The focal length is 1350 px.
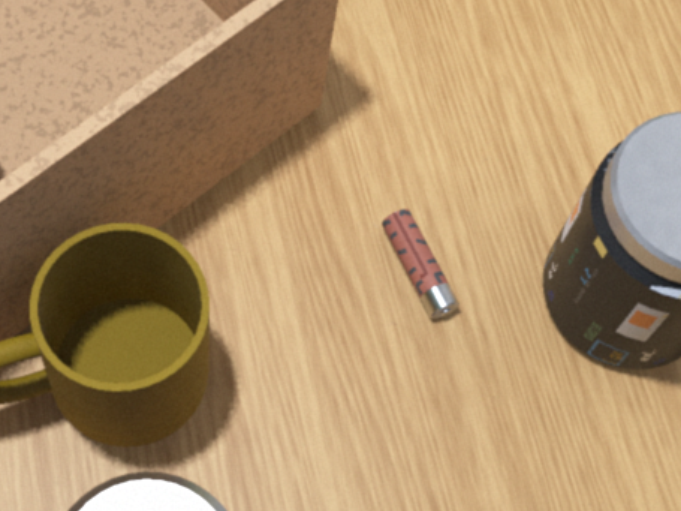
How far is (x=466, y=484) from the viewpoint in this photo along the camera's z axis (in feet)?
1.91

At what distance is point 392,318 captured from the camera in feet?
2.00

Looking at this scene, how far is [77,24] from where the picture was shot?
647mm

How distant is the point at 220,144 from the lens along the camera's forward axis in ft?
1.94

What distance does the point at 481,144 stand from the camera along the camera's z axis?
648mm

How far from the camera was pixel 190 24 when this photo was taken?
65.3 centimetres

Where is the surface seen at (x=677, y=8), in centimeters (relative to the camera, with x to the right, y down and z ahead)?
(16.9, -12.5, 69.0)

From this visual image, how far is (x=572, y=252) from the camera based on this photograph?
1.860 ft

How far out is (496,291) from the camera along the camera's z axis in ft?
2.03
